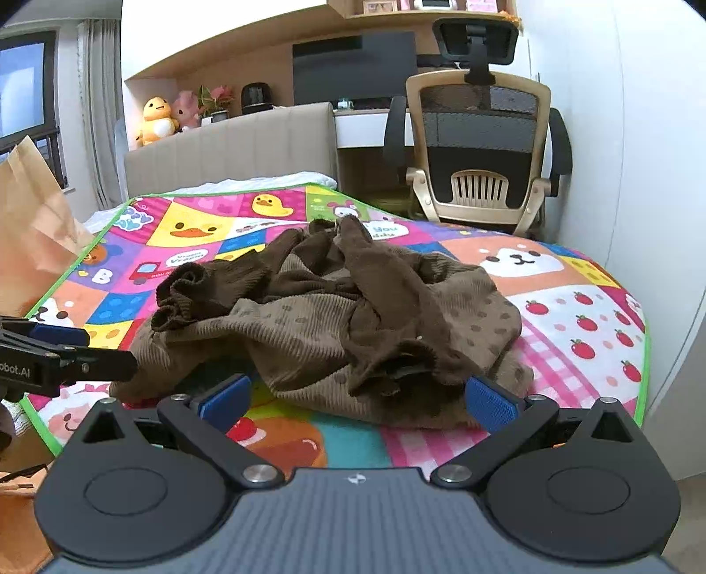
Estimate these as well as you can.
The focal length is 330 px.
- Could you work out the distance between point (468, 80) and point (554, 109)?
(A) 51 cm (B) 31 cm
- (B) 31 cm
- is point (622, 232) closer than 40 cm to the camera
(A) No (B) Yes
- (A) No
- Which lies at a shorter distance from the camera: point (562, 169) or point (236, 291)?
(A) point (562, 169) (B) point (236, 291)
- (B) point (236, 291)
